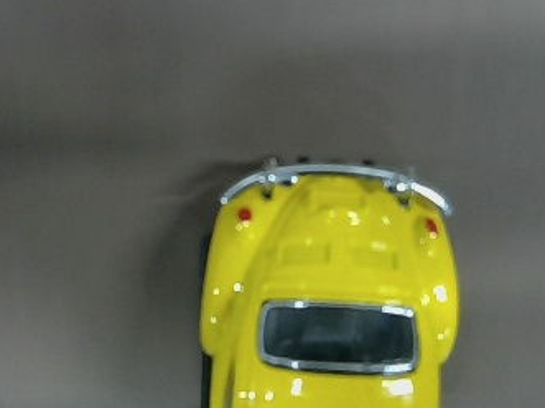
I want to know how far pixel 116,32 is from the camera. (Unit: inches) around 5.5 inches
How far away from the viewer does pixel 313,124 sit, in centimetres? around 14.5 centimetres
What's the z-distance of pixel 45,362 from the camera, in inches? around 6.3 inches
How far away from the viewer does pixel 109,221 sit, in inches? around 5.9 inches
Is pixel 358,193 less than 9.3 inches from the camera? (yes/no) yes
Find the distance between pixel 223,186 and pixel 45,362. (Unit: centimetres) around 5.5 centimetres
